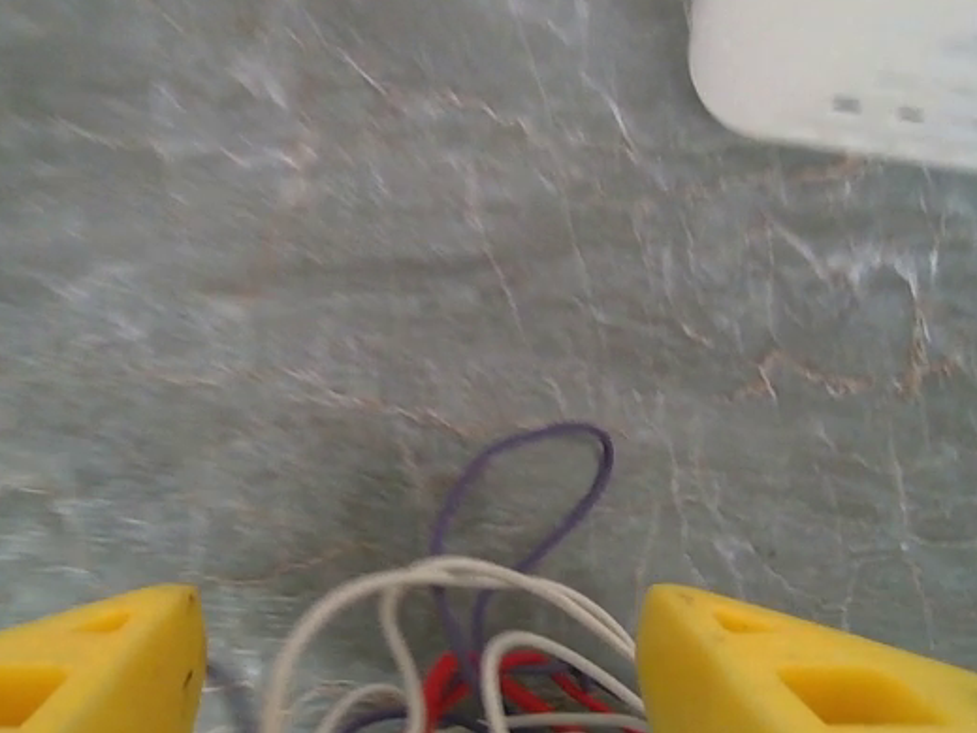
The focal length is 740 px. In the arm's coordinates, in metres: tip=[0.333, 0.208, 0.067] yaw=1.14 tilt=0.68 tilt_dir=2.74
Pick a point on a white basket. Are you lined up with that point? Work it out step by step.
White basket: pixel (853, 17)
Spot straight below the gripper: (428, 583)
Error right in the image: about 0.076 m
Error up in the image: about 0.098 m
Image right, in the arm's axes = (cos(yaw), sin(yaw)) = (cos(1.14), sin(1.14)) = (0.418, 0.909)
Image up, in the arm's axes = (-sin(yaw), cos(yaw)) = (-0.909, 0.418)
Move = error right * image right + error up * image up = 0.076 * (0.418, 0.909) + 0.098 * (-0.909, 0.418) = (-0.057, 0.110) m
Target = tip + move = (0.333, 0.208) + (-0.057, 0.110) = (0.276, 0.318) m
Distance to move = sqrt((-0.057)^2 + 0.110^2) = 0.124 m
Lined up (within 0.02 m)? 0.124 >= 0.02, so no
